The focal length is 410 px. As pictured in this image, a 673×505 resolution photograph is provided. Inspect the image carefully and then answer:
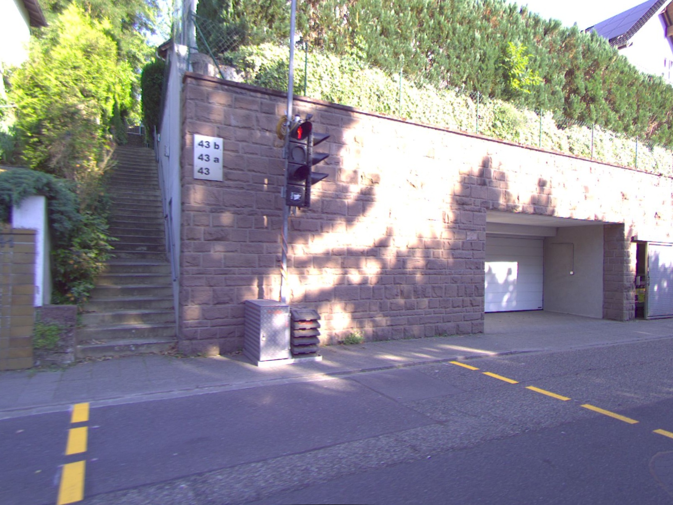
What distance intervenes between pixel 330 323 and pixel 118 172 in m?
9.92

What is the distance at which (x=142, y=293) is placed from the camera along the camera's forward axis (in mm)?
6829

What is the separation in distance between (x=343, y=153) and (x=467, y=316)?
4033 mm

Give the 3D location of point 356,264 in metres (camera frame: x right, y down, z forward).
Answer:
(0.34, 0.19, 7.15)

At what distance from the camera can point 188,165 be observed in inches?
229

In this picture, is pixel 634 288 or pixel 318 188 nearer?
pixel 318 188

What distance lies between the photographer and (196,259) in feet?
19.3

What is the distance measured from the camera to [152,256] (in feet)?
29.1

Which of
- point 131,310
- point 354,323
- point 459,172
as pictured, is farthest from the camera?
point 459,172

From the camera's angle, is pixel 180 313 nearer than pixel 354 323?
Yes

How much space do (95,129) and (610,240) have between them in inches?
476

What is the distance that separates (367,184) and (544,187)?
473 centimetres

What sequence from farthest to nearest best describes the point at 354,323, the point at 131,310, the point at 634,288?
the point at 634,288 → the point at 354,323 → the point at 131,310

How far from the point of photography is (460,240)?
8363mm

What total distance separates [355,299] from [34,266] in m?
4.56

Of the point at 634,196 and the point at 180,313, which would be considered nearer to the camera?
the point at 180,313

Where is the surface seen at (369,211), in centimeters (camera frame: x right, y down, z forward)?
(57, -68, 727)

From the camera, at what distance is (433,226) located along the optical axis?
26.1 ft

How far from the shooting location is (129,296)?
6.61m

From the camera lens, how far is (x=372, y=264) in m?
7.27

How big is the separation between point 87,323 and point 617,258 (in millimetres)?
12158

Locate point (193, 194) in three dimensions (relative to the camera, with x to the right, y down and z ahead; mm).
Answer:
(-2032, -788, 5860)

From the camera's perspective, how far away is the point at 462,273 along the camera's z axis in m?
8.33
